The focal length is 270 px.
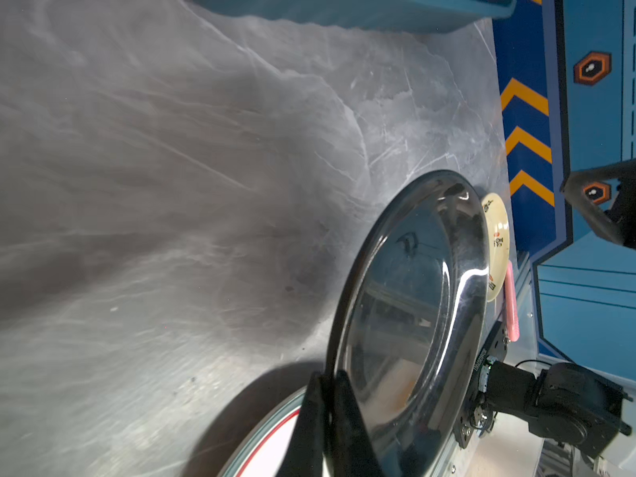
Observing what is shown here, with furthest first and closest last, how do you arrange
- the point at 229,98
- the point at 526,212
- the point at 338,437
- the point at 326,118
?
the point at 526,212 → the point at 326,118 → the point at 229,98 → the point at 338,437

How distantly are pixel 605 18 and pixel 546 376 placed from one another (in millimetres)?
495

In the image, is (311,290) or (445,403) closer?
(445,403)

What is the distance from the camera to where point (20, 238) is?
0.113m

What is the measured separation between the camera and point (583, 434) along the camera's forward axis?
0.973 ft

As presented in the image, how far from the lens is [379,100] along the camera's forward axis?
0.244 m

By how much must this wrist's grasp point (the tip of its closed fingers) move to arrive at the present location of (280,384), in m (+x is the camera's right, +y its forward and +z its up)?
(-0.030, 0.096, -0.047)

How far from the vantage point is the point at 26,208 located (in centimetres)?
11.3

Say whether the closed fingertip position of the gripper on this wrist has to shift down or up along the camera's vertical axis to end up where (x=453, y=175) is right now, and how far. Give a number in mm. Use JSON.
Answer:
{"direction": "up", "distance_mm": 79}

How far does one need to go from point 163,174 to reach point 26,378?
97 millimetres

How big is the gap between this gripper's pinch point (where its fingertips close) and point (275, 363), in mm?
104

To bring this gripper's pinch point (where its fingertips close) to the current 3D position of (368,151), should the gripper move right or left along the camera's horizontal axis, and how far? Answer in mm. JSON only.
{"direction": "right", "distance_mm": 42}

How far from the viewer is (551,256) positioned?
55.4 cm

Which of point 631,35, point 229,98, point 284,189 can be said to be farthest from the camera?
point 631,35

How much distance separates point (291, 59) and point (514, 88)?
1.678 ft

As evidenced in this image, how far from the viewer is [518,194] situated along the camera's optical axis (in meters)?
0.550

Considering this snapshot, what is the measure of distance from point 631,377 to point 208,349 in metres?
0.853

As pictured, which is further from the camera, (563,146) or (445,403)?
(563,146)

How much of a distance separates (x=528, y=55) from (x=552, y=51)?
3.3 cm

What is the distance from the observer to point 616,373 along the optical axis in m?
0.559

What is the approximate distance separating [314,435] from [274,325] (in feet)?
0.413

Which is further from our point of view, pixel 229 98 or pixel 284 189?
pixel 284 189

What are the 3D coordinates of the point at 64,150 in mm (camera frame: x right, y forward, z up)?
(-108, 119, 35)

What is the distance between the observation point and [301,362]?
0.202 m

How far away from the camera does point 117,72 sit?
0.129 meters

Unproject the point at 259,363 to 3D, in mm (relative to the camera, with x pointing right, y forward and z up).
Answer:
(-38, 180, -77)

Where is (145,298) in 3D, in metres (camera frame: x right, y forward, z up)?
(-0.087, 0.140, -0.028)
